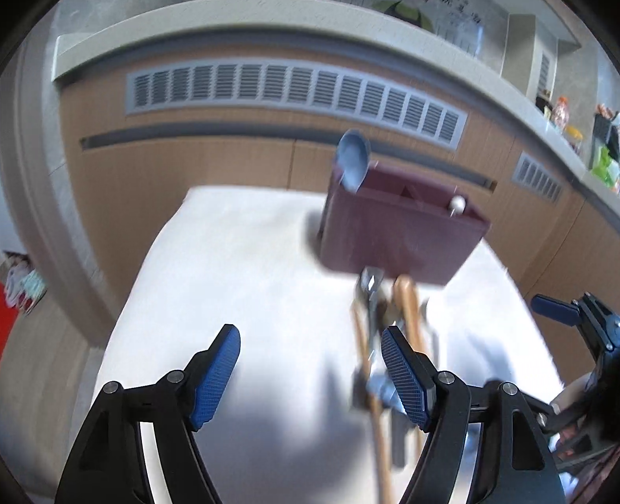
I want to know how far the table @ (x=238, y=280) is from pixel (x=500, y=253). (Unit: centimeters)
About 67.8 cm apart.
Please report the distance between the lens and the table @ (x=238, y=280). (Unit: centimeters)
It's about 23.1 cm away.
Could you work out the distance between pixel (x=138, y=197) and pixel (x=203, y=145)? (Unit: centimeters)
Roughly 17.4 cm in a straight line.
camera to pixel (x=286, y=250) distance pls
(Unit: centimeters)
Somewhere near 27.7 cm.
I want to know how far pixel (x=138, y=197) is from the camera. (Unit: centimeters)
Pixel (x=138, y=197) sits about 37.1 cm away.
